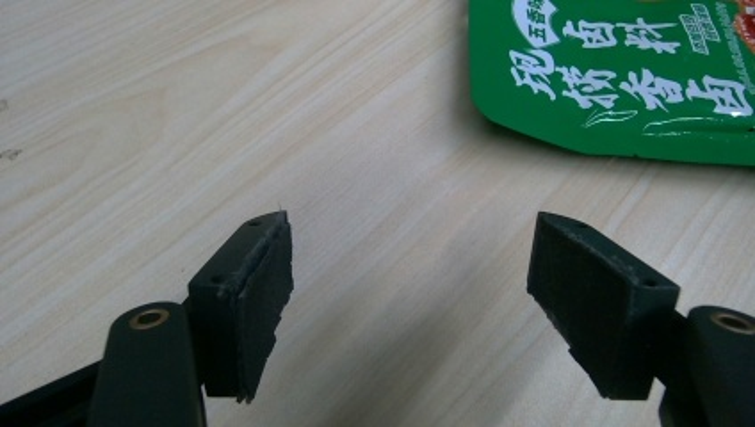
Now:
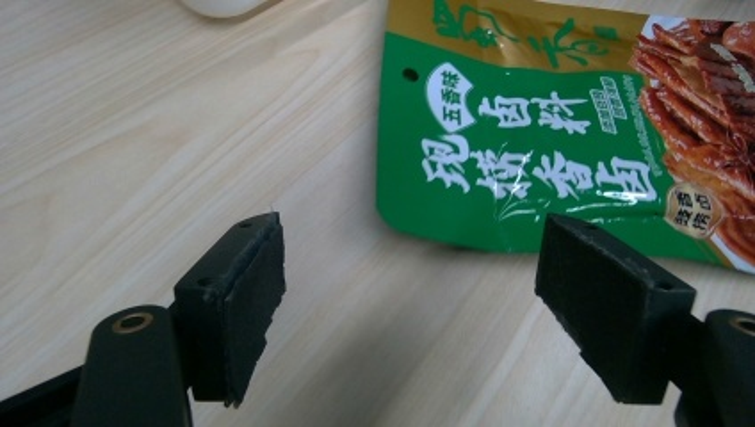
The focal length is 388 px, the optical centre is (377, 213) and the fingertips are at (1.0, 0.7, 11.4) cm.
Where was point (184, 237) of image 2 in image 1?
[283, 129]
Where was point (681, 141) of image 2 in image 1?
out of view
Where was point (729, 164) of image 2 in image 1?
out of view
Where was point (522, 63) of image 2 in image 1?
out of view
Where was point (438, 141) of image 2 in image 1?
[525, 54]
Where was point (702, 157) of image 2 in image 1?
out of view
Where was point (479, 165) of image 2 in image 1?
[565, 79]
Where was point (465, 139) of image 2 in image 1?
[550, 55]
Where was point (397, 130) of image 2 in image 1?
[486, 41]
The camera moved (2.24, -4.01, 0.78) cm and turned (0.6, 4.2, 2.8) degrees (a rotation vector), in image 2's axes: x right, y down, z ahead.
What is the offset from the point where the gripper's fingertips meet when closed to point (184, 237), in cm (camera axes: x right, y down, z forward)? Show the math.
In image 1: (283, 129)
Lens distortion: small
Corrected for the turn = (283, 129) rotated by (-0.6, -4.2, -2.8) degrees = (249, 137)
Parallax in y = 137 - 237 = -100 px
Pixels from centre = 137 - 213 = -76 px
Depth = (focal length * move down - pixels from centre * move ahead) / parallax = (388 * (-4.01) - (-76) * 0.78) / (-100) = (-1555.88 - (-59.28)) / (-100) = -1496.6 / (-100) = 15.0 cm
Right of the camera = (x - centre x) * depth / focal length = (184 - 377) * 15.0 / 388 = -7.5 cm
Down from the camera = (y - centre y) * depth / focal length = (237 - 213) * 15.0 / 388 = 0.9 cm
From the fingertips = (right, down, depth) - fingertips = (-7.5, 0.9, 15.0) - (1.0, 0.7, 11.4) = (-8.5, 0.2, 3.6) cm
Would the fingertips close on that exact spot? no
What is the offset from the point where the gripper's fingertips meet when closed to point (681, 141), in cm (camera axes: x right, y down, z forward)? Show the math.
In image 1: out of view, so can't triangulate
Estimated depth: about 17.7 cm
Right of the camera: about 14.0 cm
Down from the camera: about -3.4 cm
From the fingertips = (right, down, depth) - fingertips = (14.0, -3.4, 17.7) - (1.0, 0.7, 11.4) = (13.0, -4.1, 6.3) cm
Would the fingertips close on that exact spot? no
